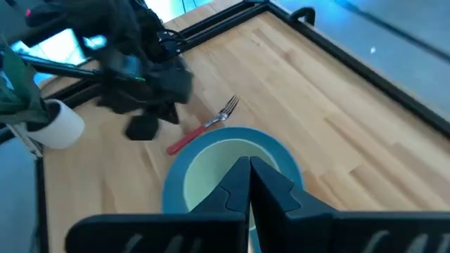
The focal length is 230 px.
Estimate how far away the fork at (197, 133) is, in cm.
52.6
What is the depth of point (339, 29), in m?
1.97
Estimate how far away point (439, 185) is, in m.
0.38
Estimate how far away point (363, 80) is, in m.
0.52
